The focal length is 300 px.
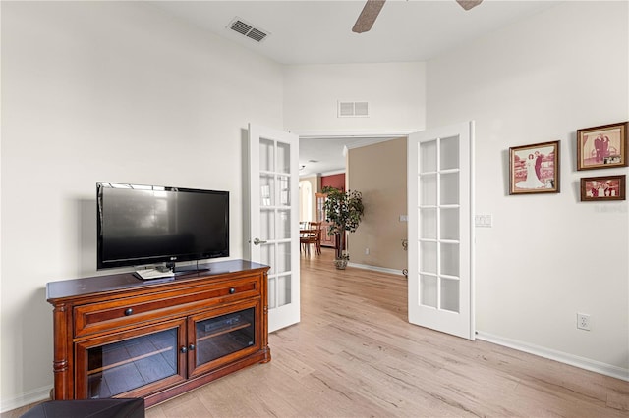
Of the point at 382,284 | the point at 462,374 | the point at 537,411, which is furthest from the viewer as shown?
the point at 382,284

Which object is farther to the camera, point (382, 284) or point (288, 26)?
point (382, 284)

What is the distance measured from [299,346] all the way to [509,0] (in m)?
3.35

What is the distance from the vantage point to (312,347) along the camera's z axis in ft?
8.85

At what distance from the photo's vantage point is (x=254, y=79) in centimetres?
315

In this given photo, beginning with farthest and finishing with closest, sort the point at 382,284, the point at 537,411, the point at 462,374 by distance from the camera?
the point at 382,284
the point at 462,374
the point at 537,411

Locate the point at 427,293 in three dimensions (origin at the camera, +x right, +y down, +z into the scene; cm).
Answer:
(118, 89, 319)

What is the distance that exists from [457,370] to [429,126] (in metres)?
2.35

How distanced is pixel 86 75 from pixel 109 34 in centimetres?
36

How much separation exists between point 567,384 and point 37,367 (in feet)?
11.6

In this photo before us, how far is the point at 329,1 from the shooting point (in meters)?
2.41

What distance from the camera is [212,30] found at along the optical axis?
9.20 ft

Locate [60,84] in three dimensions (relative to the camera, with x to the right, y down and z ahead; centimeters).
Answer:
(-169, -83, 203)

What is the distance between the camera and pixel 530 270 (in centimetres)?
262

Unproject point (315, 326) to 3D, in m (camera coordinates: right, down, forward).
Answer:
(0.02, 1.24, 3.21)

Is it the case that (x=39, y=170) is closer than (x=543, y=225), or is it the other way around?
(x=39, y=170)

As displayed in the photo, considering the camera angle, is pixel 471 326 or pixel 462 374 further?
pixel 471 326

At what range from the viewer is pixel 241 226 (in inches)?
119

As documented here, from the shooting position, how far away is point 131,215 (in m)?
2.02

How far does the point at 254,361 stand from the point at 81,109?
2.20m

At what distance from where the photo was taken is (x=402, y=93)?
11.1ft

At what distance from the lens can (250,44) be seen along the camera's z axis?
3029 mm

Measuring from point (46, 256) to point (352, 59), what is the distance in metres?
3.19
